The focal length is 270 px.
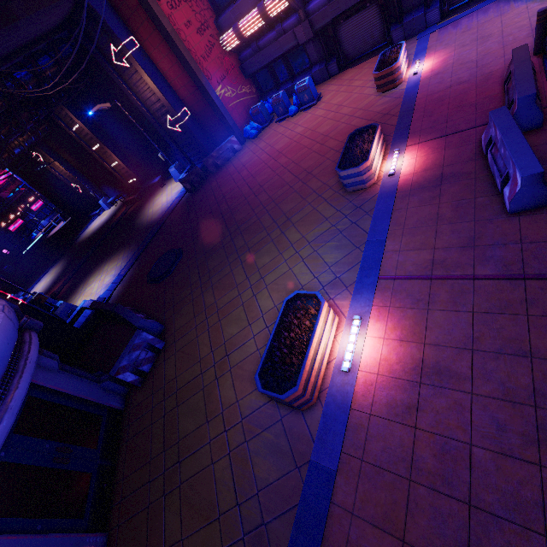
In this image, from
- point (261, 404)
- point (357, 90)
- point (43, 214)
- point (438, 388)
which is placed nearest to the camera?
point (438, 388)

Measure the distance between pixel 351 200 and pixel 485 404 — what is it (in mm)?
6070

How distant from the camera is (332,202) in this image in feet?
28.9

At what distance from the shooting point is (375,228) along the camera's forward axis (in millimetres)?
7141

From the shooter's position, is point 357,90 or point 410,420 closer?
point 410,420

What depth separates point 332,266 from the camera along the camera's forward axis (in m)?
7.17

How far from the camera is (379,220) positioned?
286 inches

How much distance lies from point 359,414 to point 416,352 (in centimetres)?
150

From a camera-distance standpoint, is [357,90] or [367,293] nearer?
[367,293]

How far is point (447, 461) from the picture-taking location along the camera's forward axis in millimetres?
3852

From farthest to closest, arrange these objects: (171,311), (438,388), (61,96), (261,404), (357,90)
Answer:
(61,96), (357,90), (171,311), (261,404), (438,388)

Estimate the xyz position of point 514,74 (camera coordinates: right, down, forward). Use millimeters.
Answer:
(5776, -4754, 6543)

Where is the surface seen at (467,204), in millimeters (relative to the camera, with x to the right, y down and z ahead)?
(4349, -1546, 6145)

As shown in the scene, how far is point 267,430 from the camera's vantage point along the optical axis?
18.0 feet

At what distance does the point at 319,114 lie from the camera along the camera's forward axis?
13750mm

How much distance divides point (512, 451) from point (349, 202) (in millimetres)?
6621

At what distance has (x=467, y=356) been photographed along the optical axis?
4.45m

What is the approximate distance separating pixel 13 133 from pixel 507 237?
19.5 metres

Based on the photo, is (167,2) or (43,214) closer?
(167,2)

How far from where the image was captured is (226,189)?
14.4m

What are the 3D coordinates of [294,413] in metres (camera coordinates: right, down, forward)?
(0.41, 2.76, 5.39)

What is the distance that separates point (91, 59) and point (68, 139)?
393 inches

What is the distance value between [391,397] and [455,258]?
306 cm
